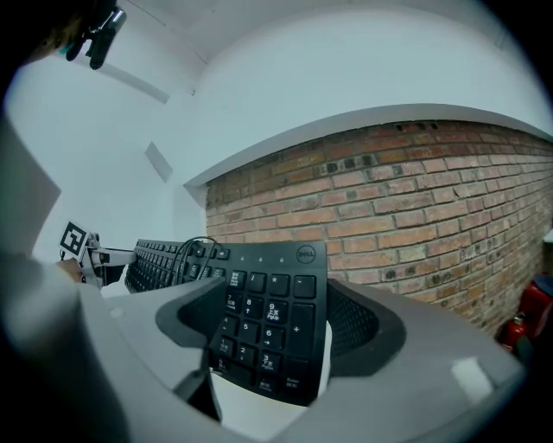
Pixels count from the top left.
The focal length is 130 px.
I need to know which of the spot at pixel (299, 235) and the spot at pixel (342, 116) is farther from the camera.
the spot at pixel (299, 235)
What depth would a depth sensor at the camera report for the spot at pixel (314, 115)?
around 34.1 cm
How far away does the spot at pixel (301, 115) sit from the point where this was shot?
around 35.8 cm
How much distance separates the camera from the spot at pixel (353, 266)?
around 39.8 cm
